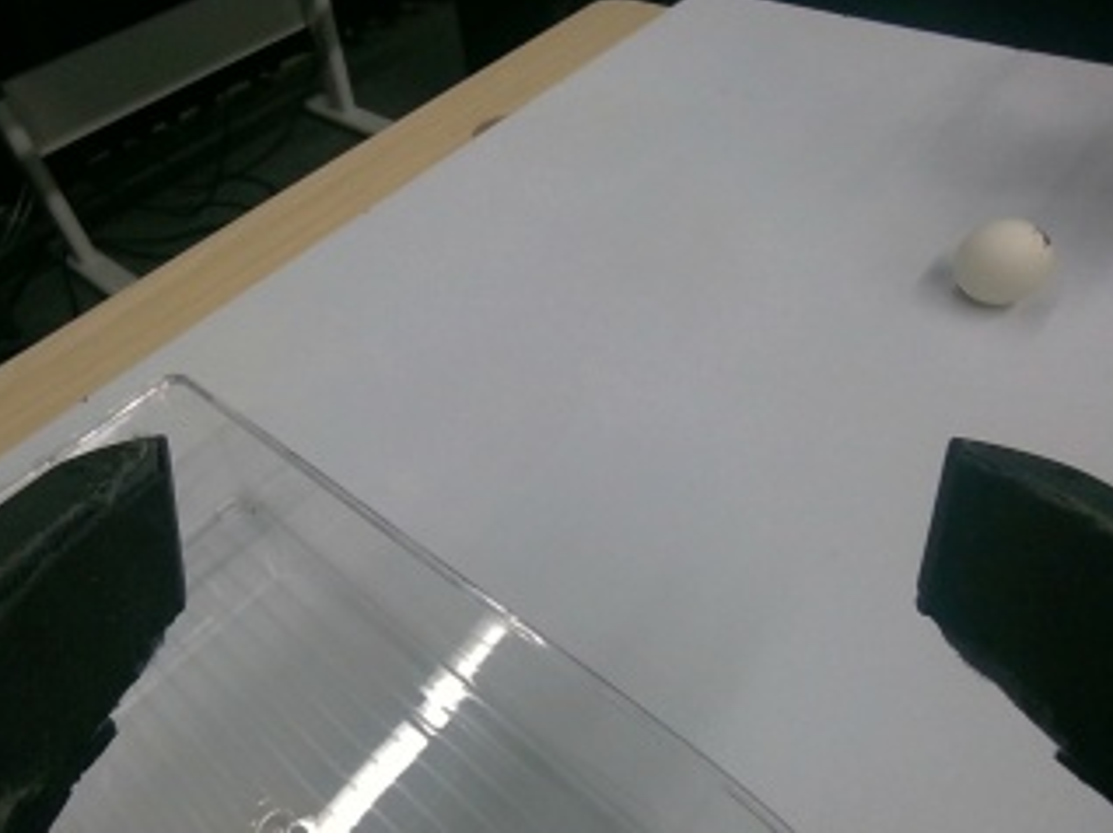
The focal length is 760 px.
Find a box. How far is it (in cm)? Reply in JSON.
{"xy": [407, 691], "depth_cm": 27.9}
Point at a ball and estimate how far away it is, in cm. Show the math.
Pixel: (1006, 260)
Edge pixels: (987, 226), (1016, 301)
Size in pixels = sqrt((1016 - 987)^2 + (301 - 226)^2) = 80 px
True size: about 3.8 cm
Depth = focal length * true size / size in pixels = 760 * 3.8 / 80 = 36.1 cm
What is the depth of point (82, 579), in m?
0.066
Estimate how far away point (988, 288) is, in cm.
35.4
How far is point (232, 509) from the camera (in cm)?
34.4
